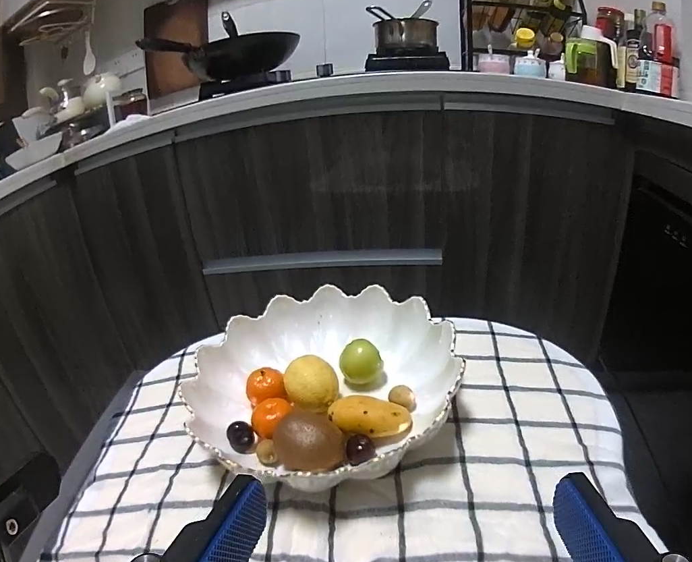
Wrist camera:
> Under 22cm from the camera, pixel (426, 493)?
no
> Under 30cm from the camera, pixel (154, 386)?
no
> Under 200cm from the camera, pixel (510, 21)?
yes
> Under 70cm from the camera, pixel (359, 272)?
no
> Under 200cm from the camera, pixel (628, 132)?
yes
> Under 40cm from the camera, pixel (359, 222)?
no
